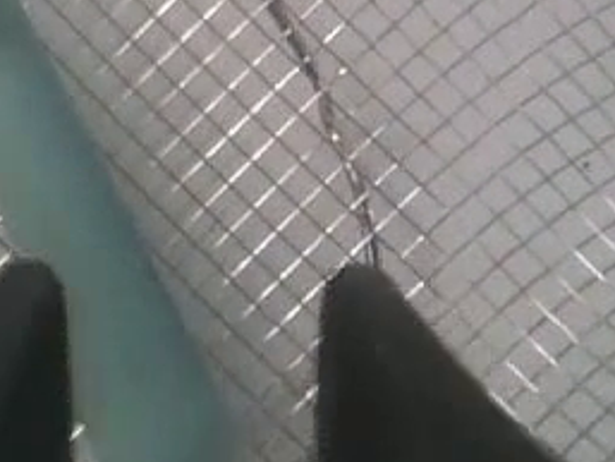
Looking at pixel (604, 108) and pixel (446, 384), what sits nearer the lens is pixel (446, 384).
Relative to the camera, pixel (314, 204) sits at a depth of 237 mm.
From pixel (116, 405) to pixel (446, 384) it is 130 mm.
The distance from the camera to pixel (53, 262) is 215 mm.
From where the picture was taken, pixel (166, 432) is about 217 mm away.
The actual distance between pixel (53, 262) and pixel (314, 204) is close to 54 mm.
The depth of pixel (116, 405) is 216 mm.
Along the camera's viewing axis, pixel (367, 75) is 236 mm out.
